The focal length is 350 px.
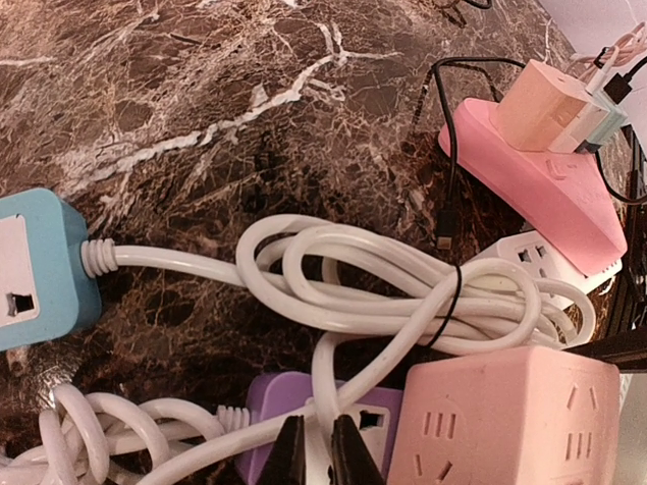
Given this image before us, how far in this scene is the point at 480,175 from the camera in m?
0.178

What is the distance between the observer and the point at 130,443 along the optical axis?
92 millimetres

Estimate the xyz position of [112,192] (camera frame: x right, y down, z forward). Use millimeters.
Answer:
(-85, -21, 123)

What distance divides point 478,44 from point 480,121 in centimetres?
13.4

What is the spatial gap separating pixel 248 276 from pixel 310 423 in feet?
0.174

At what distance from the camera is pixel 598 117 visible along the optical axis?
155 mm

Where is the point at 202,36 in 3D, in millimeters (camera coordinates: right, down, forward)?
(-60, -103, 146)

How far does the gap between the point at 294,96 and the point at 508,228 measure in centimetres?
15.8

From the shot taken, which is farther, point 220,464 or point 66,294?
point 220,464

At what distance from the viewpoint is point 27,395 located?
9.5 cm

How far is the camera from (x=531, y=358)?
0.241 feet

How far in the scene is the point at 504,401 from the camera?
7.5 cm

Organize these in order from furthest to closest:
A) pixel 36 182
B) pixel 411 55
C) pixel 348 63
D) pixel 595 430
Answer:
1. pixel 411 55
2. pixel 348 63
3. pixel 36 182
4. pixel 595 430

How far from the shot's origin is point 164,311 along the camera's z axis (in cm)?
12.5

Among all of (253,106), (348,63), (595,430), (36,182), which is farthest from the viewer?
(348,63)

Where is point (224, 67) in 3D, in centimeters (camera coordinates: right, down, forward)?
(-4.7, -8.4, 14.9)

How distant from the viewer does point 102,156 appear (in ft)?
0.401

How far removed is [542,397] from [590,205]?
0.149 meters

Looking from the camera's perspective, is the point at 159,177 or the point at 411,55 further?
the point at 411,55

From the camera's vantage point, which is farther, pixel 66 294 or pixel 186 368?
pixel 186 368

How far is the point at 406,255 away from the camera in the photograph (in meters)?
0.132

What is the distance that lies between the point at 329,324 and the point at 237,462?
0.202 feet

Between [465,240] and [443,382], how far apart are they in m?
0.112
